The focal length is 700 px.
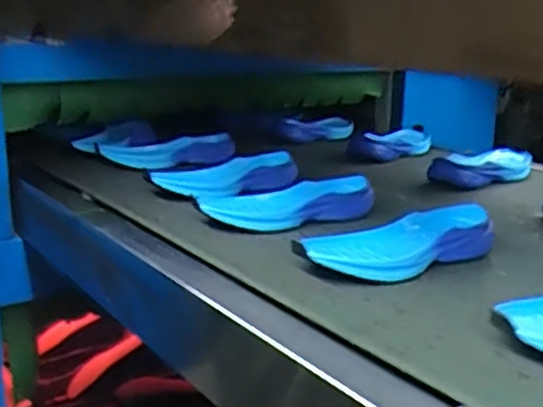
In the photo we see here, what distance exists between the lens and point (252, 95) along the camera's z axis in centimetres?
120.4

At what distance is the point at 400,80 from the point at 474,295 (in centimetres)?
81.2

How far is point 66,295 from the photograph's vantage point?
0.993 metres

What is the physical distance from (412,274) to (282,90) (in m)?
0.637

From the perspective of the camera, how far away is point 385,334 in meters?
0.540

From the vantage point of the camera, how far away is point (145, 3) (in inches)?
36.25

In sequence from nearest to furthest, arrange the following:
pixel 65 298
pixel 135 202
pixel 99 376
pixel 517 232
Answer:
pixel 517 232 < pixel 135 202 < pixel 65 298 < pixel 99 376

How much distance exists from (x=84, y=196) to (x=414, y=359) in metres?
0.520

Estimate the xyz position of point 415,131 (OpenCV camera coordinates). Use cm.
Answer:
(25.9, -13.0, 125.3)

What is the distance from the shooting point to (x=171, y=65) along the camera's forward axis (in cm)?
106.0

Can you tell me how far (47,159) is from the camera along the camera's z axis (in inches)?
34.93

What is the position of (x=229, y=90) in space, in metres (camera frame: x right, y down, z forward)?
(-0.069, -0.189, 1.170)

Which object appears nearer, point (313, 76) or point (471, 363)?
point (471, 363)

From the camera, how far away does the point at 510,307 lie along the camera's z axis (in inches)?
20.33

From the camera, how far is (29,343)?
1.024m

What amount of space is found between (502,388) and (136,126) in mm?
778

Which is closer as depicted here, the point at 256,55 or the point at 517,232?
the point at 517,232

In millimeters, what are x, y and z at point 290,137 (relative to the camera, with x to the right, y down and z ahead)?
(34, -121, 1277)

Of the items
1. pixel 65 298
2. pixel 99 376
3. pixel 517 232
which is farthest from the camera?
pixel 99 376

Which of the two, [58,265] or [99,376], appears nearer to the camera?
[58,265]

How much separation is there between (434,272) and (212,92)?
607 mm

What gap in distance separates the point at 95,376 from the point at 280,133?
0.524 meters

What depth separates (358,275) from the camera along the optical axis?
637 millimetres
